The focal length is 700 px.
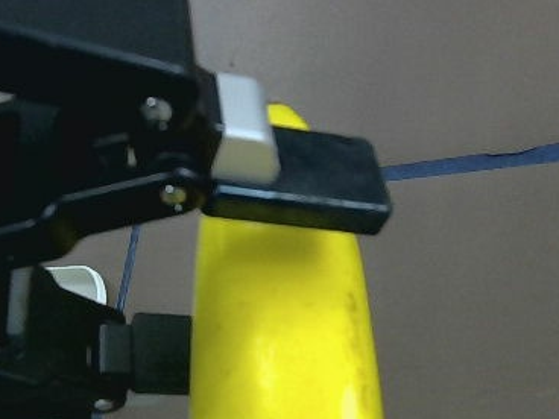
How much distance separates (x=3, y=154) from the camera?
12.7 cm

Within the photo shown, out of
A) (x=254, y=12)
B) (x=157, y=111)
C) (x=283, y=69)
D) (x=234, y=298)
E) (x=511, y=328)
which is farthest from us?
(x=254, y=12)

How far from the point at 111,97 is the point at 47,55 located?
12 mm

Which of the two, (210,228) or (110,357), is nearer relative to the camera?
(210,228)

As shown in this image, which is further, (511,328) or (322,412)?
(511,328)

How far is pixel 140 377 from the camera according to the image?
0.598 ft

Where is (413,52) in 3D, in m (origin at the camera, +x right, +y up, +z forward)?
(0.083, 0.097, 0.445)

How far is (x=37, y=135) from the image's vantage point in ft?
0.425

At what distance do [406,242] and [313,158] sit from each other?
0.271m

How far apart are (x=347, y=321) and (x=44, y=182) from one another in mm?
65

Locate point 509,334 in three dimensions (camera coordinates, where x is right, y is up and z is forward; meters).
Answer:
(0.113, -0.062, 0.351)

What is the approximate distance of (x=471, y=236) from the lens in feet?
1.249

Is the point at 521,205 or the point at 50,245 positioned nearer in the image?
the point at 50,245

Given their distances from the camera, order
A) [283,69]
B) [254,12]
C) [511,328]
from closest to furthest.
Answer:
[511,328] < [283,69] < [254,12]

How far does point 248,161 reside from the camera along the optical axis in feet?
0.418

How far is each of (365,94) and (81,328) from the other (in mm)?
315

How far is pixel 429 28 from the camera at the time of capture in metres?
0.444

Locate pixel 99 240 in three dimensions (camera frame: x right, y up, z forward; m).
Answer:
(-0.153, -0.026, 0.588)

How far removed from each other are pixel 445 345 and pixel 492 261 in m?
0.049

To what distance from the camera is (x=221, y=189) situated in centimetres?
12.9

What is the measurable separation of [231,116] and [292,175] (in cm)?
1.8

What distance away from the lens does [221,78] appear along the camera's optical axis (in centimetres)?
13.4

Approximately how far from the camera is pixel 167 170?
12.2 cm
